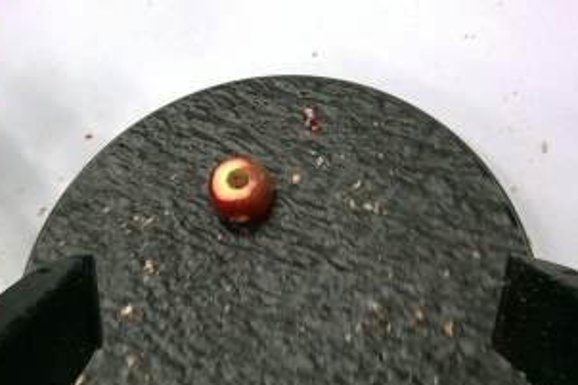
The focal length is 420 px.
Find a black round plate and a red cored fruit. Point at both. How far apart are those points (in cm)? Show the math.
Black round plate: pixel (299, 330), depth ≈ 16.7 cm
Red cored fruit: pixel (240, 186), depth ≈ 18.4 cm
Offset across the image ≈ 6.4 cm
Depth offset = 18.4 - 16.7 = 1.7 cm
Total distance = √(offset across the image² + depth offset²) = √(6.4² + 1.7²) = 6.6 cm
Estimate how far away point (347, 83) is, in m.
0.199
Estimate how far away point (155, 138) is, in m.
0.214
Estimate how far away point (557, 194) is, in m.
0.178
